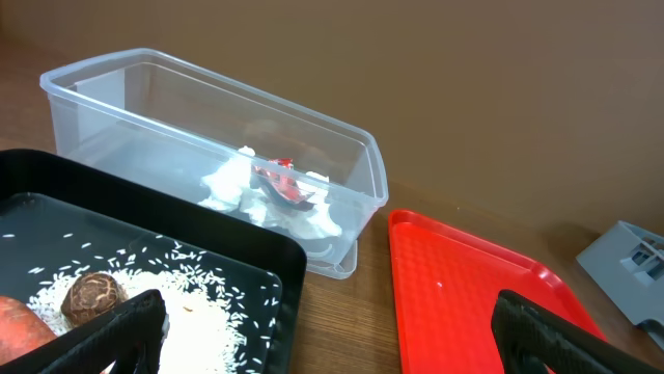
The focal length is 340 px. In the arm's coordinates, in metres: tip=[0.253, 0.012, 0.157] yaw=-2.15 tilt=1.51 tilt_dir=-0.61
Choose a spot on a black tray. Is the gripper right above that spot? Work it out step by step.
Black tray: pixel (209, 234)
Spot straight below the gripper: below the picture
Gap right in the picture ≈ -0.063 m
Gap up in the picture ≈ 0.184 m
Picture right, in the arm's axes = (cos(yaw), sin(yaw)) = (cos(-2.15), sin(-2.15)) = (-0.547, -0.837)
Picture up, in the arm's axes = (-sin(yaw), cos(yaw)) = (0.837, -0.547)
Move = gap right × picture right + gap up × picture up = -0.063 × (-0.547, -0.837) + 0.184 × (0.837, -0.547) = (0.188, -0.048) m
Goal = tip + move = (0.253, 0.012) + (0.188, -0.048) = (0.441, -0.036) m
Length of the move = √(0.188² + (-0.048)²) = 0.194 m
Lined up (within 0.02 m)? 0.194 ≥ 0.02, so no
